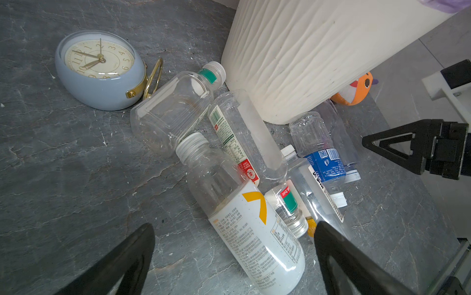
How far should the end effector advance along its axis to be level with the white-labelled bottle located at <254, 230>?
4.9 centimeters in the pointing direction.
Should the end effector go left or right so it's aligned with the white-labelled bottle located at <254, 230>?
Confirmed: right.
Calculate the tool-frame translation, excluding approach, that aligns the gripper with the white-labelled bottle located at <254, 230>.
Move the gripper 2.1 centimeters to the right and 6.3 centimeters down.
